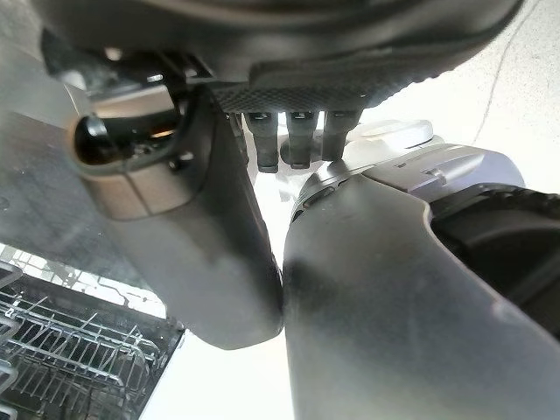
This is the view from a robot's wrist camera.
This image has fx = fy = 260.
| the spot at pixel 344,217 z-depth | 88 mm. |
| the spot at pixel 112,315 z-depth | 506 mm. |
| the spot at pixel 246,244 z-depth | 65 mm. |
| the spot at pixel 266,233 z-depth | 73 mm. |
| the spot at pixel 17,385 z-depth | 409 mm. |
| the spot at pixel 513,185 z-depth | 92 mm. |
